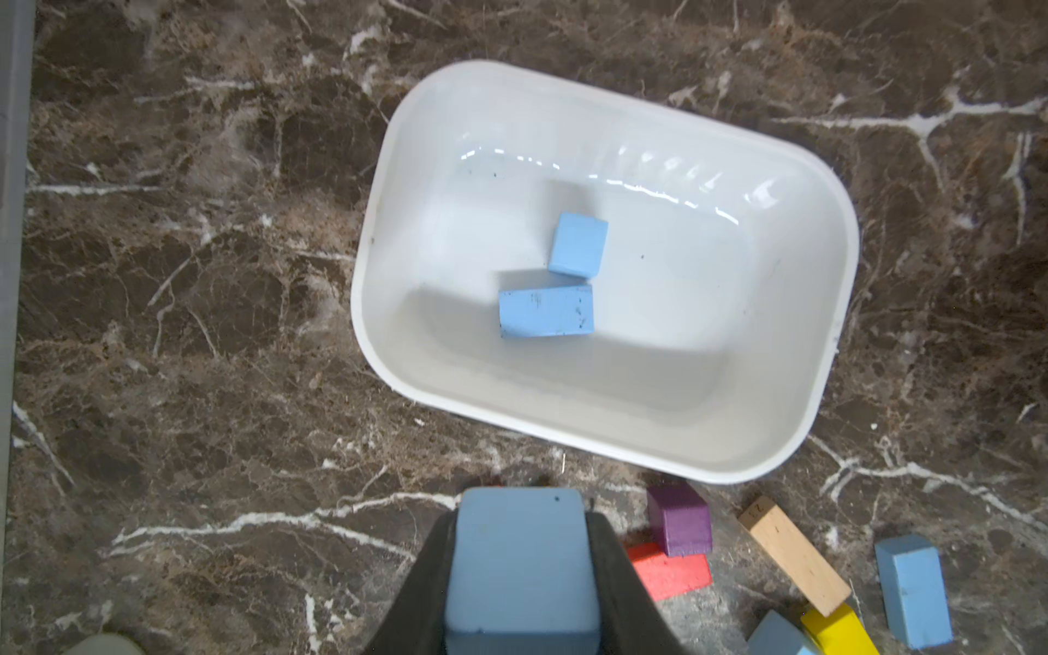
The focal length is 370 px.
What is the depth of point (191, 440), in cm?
25.6
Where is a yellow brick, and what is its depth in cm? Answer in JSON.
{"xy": [838, 633], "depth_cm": 23.9}
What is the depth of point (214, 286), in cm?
25.3
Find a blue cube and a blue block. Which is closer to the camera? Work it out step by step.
Blue cube: at (580, 237), depth ~ 21.7 cm
Blue block: at (522, 588), depth ~ 7.1 cm
Depths: 7.1 < 21.7
Closer: blue block
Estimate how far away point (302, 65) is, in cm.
24.7
